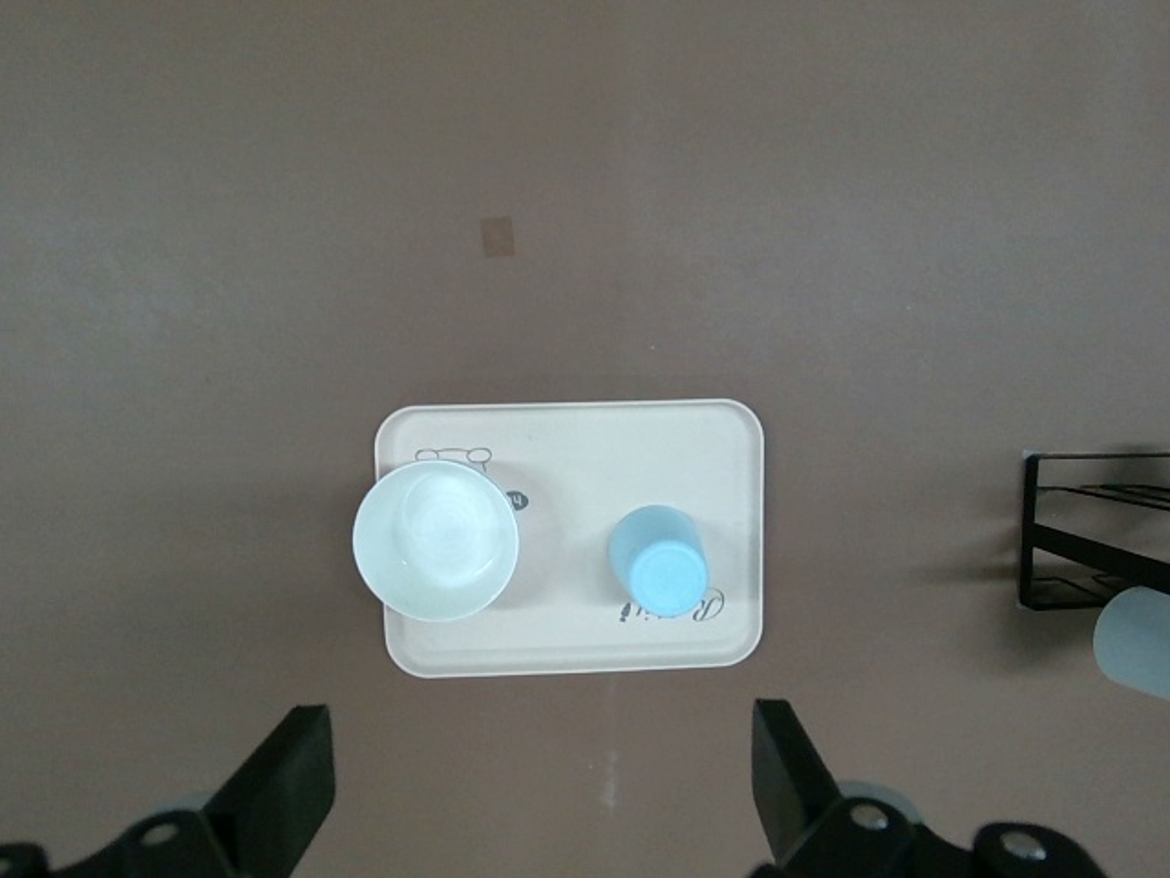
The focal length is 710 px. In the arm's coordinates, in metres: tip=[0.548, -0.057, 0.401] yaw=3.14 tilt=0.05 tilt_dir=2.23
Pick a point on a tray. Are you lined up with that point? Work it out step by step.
Tray: at (574, 465)
Going straight down, the gripper lands at: (563, 462)
Offset right in the image ≈ 0.009 m
Offset up in the image ≈ -0.003 m
Image right, in the arm's axes = (cos(yaw), sin(yaw)) = (cos(3.14), sin(3.14)) = (-1.000, 0.002)
Image up, in the arm's axes = (-sin(yaw), cos(yaw)) = (-0.002, -1.000)
Move = offset right × image right + offset up × image up = 0.009 × (-1.000, 0.002) + (-0.003) × (-0.002, -1.000) = (-0.009, 0.003) m
New position = tip + move = (0.548, -0.057) + (-0.009, 0.003) = (0.539, -0.054) m
Distance to move = √((-0.009)² + 0.003²) = 0.009 m
Lined up (within 0.02 m)? 0.009 < 0.02, so yes
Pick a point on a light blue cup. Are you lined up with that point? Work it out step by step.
Light blue cup: at (655, 547)
Going straight down, the gripper lands at: (563, 462)
Offset right in the image ≈ 0.062 m
Offset up in the image ≈ -0.048 m
Image right, in the arm's axes = (cos(yaw), sin(yaw)) = (cos(3.14), sin(3.14)) = (-1.000, 0.002)
Image up, in the arm's axes = (-sin(yaw), cos(yaw)) = (-0.002, -1.000)
Move = offset right × image right + offset up × image up = 0.062 × (-1.000, 0.002) + (-0.048) × (-0.002, -1.000) = (-0.062, 0.048) m
New position = tip + move = (0.548, -0.057) + (-0.062, 0.048) = (0.486, -0.009) m
Distance to move = √((-0.062)² + 0.048²) = 0.078 m
Lined up (within 0.02 m)? 0.078 ≥ 0.02, so no
